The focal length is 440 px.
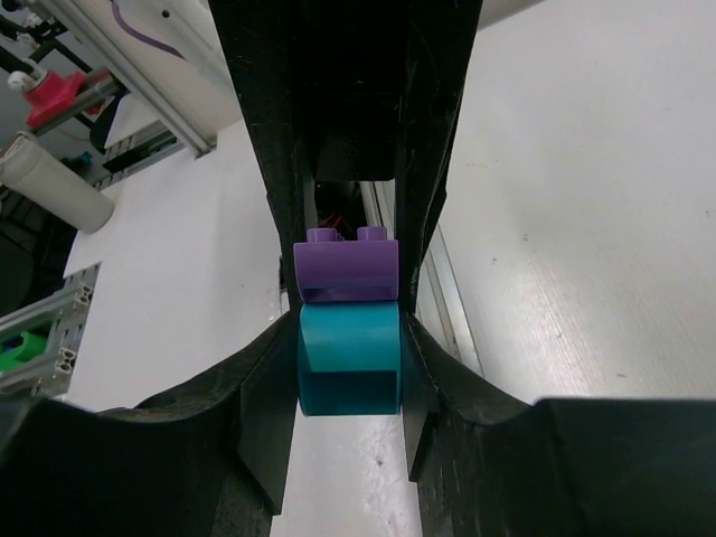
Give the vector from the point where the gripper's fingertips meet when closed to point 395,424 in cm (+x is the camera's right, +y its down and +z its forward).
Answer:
(3.2, 13.1, 26.5)

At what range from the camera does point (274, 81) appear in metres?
0.138

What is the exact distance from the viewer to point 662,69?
1.630 feet

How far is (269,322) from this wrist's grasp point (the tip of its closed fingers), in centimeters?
41.7

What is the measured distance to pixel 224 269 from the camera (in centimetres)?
63.1

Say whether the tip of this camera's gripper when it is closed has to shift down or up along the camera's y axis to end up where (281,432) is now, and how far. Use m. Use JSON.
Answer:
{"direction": "down", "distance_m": 0.023}

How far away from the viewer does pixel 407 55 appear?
135 millimetres

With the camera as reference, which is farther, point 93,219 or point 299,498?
point 93,219

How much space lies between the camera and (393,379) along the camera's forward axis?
13.2 cm

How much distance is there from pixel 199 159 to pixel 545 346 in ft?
2.242

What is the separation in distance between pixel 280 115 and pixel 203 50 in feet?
1.129

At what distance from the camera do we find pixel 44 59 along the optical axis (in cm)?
136.4

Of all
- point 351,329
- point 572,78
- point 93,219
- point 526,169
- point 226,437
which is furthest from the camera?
point 93,219

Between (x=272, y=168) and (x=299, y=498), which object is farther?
(x=299, y=498)

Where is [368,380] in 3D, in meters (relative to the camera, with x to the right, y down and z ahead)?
(0.000, 0.035, 0.132)

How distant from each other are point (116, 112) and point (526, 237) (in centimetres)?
106.9

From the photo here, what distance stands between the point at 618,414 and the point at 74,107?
57.00 inches

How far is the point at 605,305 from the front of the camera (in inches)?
15.52

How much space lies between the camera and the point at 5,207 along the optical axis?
207.4 cm

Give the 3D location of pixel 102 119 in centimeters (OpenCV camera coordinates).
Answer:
(-77.9, -42.9, 127.4)

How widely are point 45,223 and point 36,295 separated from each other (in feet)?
1.656

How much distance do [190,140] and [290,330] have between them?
765 millimetres

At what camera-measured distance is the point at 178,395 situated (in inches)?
3.07

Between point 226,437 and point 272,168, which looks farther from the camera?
point 272,168

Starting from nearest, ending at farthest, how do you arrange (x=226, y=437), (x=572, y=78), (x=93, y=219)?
1. (x=226, y=437)
2. (x=572, y=78)
3. (x=93, y=219)

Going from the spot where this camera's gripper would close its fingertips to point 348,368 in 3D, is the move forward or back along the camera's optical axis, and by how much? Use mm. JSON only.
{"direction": "back", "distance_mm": 19}

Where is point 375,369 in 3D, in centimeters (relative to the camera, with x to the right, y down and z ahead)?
(0.2, 3.1, 13.1)
